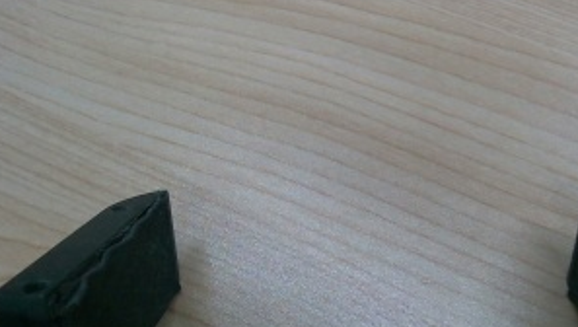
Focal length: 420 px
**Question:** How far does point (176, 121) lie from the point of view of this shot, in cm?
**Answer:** 12.1 cm

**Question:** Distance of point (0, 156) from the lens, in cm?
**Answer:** 12.1 cm

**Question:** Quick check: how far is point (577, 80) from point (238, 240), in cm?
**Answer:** 10.5 cm

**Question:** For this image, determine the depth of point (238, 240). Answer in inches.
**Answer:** 4.0 in

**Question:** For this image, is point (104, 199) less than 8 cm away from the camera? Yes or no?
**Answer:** No

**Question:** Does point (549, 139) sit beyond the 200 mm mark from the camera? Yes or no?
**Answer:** No

